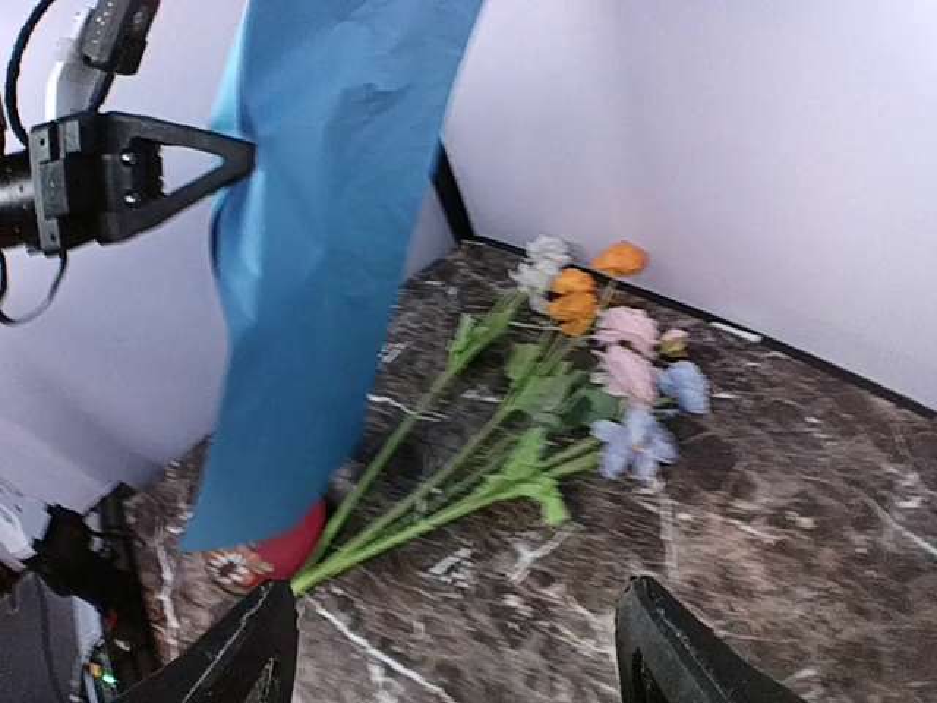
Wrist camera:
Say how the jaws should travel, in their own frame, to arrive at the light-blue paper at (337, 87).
6.5 centimeters to the left, 11.3 centimeters up, 21.6 centimeters forward
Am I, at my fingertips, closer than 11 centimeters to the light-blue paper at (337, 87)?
No
